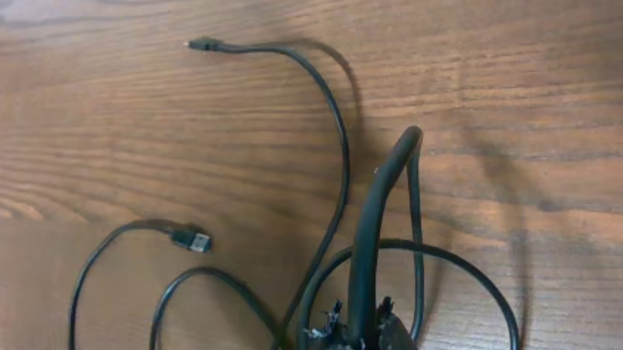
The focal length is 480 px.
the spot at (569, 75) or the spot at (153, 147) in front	The spot at (569, 75).
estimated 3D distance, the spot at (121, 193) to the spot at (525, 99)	34.1 cm.
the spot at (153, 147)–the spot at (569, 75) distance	32.5 cm.
